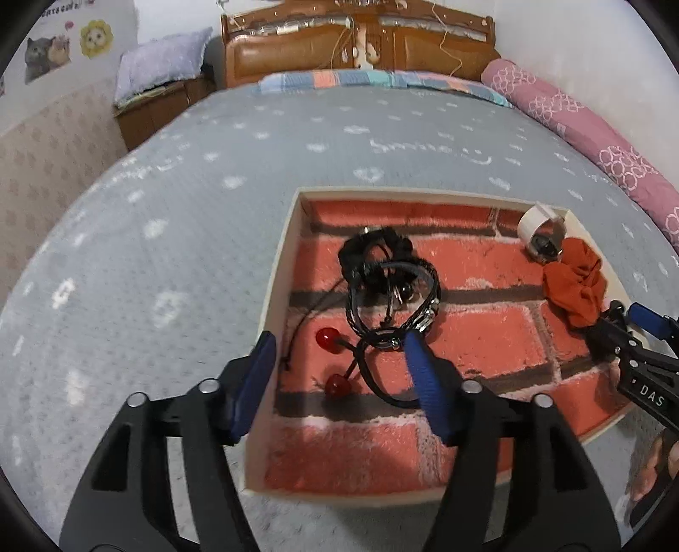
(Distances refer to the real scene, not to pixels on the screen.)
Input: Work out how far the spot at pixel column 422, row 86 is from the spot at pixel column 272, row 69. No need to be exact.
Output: I'd say 84 cm.
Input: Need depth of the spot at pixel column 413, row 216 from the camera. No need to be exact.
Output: Its depth is about 25 cm.
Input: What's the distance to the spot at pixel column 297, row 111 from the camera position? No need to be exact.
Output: That's 62 cm.
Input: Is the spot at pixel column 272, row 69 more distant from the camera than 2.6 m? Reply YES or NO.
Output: NO
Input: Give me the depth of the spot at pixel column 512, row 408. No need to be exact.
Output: Estimated at 6 cm.
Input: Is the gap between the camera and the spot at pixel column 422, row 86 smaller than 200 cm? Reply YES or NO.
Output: YES
